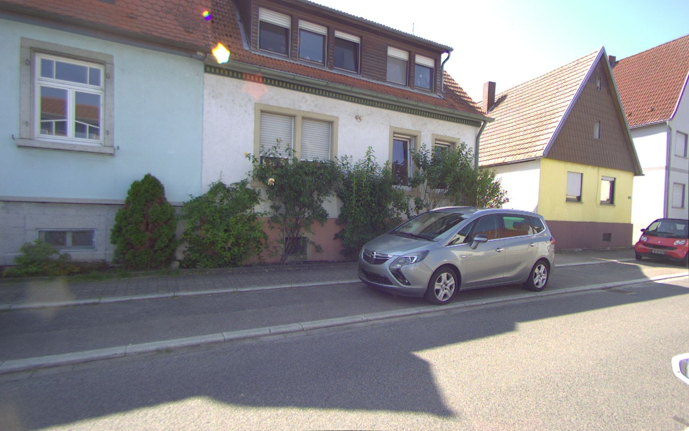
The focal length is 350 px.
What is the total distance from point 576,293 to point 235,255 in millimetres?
7273

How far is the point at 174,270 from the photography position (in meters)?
7.10

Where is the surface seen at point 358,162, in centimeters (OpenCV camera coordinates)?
(31, -151, 996)

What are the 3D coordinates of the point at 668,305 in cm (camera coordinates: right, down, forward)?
(576, 150, 634)

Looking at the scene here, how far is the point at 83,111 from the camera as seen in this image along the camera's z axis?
10977 millimetres

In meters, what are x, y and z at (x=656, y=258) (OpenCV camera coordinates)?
(11.34, 1.42, 12.94)

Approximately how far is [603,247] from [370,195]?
40.2 feet

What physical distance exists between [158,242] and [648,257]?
1632cm

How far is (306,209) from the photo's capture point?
9.35m

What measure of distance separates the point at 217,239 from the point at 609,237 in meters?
17.6

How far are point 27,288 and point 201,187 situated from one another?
3528mm

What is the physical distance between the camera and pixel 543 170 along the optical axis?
14090mm

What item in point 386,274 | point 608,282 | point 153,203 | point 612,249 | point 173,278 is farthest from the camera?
point 612,249

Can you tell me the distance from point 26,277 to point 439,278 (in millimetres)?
7038

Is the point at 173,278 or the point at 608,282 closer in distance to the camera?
the point at 173,278

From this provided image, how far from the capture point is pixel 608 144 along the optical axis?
53.3ft

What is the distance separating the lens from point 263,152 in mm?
8886

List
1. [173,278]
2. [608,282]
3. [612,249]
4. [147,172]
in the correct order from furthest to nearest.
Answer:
[612,249] > [608,282] > [147,172] > [173,278]

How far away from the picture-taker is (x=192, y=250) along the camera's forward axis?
309 inches

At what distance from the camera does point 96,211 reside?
7.17 m

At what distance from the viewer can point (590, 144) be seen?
614 inches

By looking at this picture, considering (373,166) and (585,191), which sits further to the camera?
(585,191)

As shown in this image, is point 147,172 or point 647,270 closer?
point 147,172
